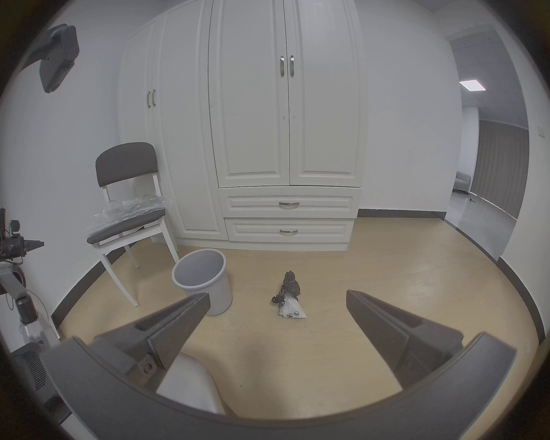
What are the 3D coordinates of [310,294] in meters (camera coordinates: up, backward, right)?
(-0.365, -0.669, 0.178)

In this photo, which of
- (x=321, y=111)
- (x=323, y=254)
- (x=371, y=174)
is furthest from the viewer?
(x=371, y=174)

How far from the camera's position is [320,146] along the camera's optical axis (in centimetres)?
66.5

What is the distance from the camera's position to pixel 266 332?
1.680 feet

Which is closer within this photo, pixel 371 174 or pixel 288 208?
pixel 288 208

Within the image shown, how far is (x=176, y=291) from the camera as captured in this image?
2.219 feet

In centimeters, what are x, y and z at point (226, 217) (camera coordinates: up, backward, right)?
(1.7, -89.0, -29.9)

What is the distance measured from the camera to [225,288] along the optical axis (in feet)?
1.833

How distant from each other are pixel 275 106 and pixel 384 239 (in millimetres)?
1207

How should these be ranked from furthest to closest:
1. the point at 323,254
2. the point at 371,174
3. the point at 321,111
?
1. the point at 371,174
2. the point at 323,254
3. the point at 321,111

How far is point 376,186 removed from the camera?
126.3 centimetres

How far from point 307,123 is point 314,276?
0.789m

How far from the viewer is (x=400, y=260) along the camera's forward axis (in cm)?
80.4

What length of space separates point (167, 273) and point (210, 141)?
0.834 metres

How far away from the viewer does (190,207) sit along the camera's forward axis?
2.892 ft

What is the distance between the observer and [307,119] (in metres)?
0.611

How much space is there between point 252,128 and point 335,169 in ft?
1.523

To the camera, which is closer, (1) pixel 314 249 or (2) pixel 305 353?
(2) pixel 305 353

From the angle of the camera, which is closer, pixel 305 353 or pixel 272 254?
pixel 305 353

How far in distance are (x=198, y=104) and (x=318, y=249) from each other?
1.108 m

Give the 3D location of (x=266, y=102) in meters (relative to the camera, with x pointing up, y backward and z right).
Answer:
(0.555, -0.587, -0.037)

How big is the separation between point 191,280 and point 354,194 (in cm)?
93.5

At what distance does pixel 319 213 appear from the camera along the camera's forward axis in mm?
809
